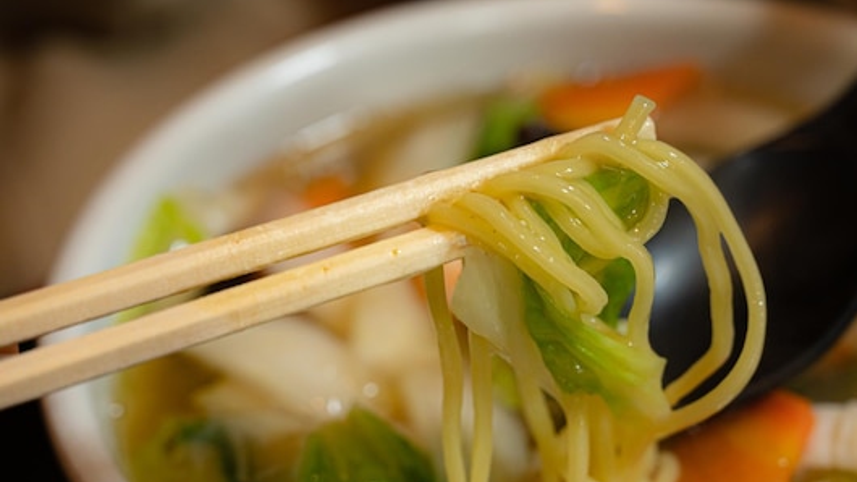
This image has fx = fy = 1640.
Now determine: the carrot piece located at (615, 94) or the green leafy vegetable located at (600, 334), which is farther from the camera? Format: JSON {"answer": "carrot piece"}
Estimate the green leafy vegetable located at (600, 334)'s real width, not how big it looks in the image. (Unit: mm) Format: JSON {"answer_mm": 23}
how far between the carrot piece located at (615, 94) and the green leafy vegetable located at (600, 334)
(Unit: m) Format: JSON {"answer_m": 0.147}
